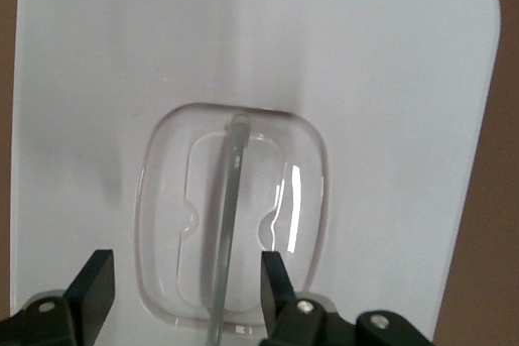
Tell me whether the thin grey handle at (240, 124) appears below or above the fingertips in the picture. above
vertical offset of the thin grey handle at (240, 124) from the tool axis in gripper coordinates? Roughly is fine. 6 cm up
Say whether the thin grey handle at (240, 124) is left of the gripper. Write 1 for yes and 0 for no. 0
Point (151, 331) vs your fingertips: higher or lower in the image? lower
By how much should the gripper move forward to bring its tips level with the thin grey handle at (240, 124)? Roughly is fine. 3 cm
